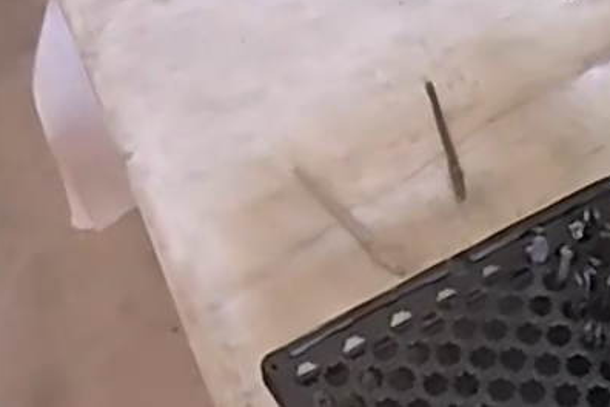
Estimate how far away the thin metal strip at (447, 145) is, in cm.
43.2
